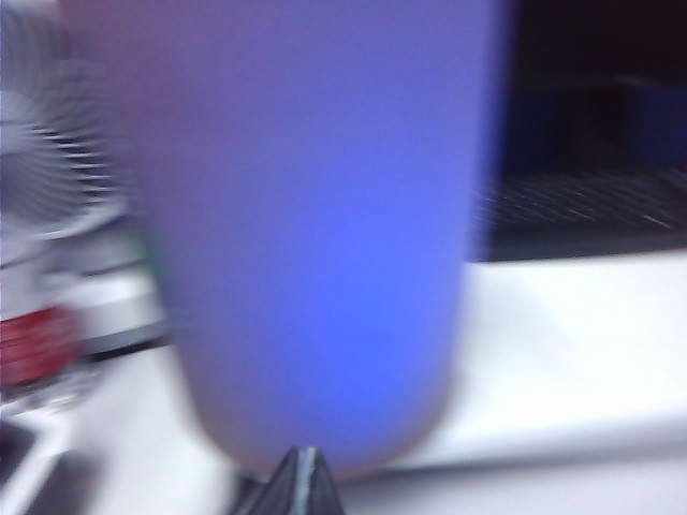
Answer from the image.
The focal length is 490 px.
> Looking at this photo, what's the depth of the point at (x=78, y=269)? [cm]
Approximately 44.2 cm.
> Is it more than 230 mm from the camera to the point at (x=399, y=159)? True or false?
False.
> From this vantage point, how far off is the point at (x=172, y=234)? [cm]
Approximately 18.5 cm.
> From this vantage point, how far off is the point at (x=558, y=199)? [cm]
Approximately 47.3 cm.
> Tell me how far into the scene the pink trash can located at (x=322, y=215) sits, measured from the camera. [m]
Approximately 0.175 m.
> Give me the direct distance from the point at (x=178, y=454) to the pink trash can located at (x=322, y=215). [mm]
Approximately 226 mm.
